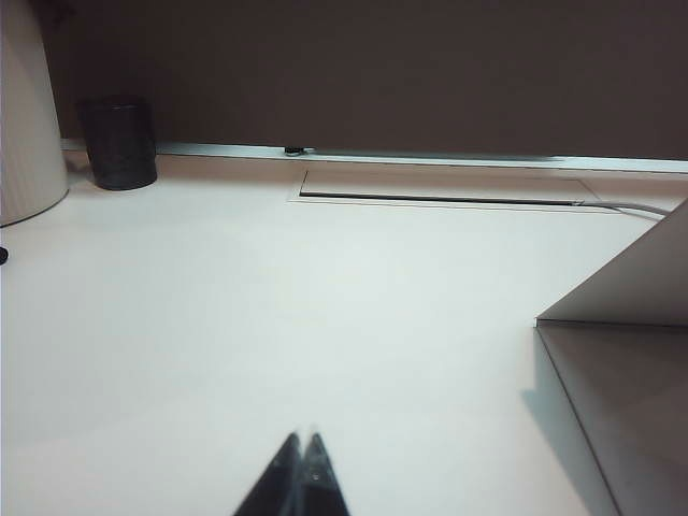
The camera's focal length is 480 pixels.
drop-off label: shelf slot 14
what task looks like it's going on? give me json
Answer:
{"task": "unclear", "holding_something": false, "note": "the gripper is over a mostly empty tabletop and isn't visibly holding anything, so it may be about to start or just looking around"}
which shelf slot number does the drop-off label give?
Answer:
the label says shelf slot 14.
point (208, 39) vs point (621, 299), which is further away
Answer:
Point (208, 39)
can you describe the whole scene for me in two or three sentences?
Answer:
a mostly empty white desk or table stretches back to a dark brown panel, with a black cup near the back left beside a pale, rounded object that's cut off by the edge. on the right there's a grey, box-like object with flat angled faces, and a cable runs near a slot at the back of the surface. the dark tips of the gripper poke in at the bottom.
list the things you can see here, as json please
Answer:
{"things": ["white tabletop", "black cup", "pale rounded object at the left edge", "grey box-like object", "grey cable", "slot or flap at the back of the table", "dark brown panel", "dark gripper tips"]}
